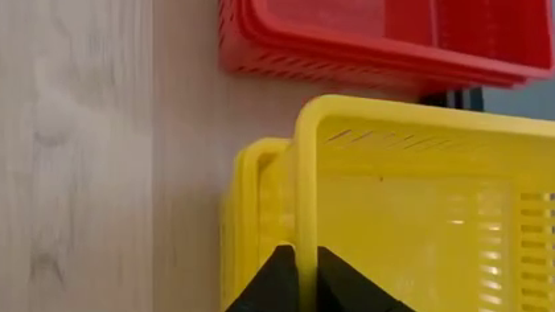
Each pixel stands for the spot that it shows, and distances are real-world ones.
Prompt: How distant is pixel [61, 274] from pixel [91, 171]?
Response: Around 4.2 centimetres.

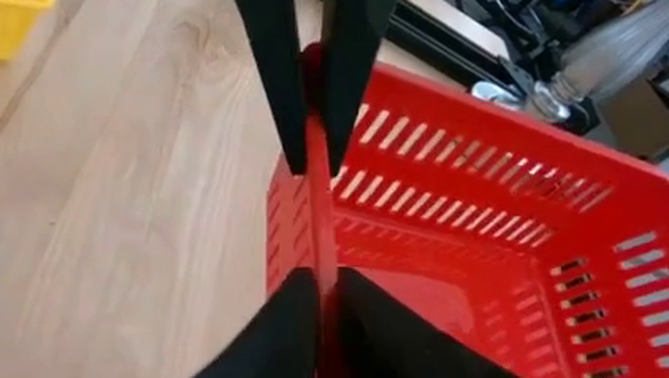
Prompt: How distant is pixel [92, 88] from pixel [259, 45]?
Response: Around 25.1 centimetres.

